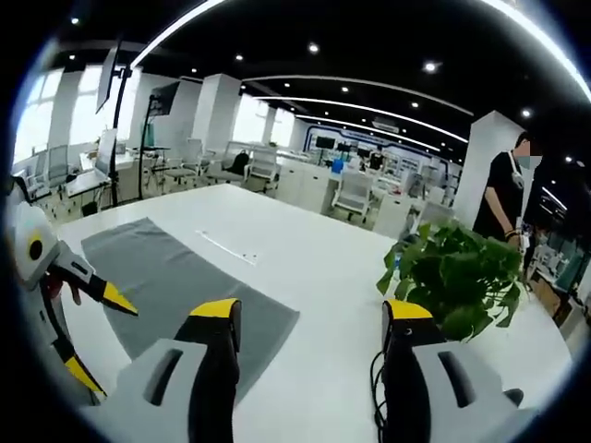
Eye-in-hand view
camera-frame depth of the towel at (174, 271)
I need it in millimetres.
It's 424 mm away.
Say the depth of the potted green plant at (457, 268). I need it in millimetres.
It's about 266 mm away.
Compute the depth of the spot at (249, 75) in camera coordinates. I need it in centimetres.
386.2 cm from the camera.
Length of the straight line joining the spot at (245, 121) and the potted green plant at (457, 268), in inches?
Looks like 244.5 in.
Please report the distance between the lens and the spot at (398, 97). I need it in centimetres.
I'd say 360.2 cm.
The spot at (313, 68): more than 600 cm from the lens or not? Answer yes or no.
No
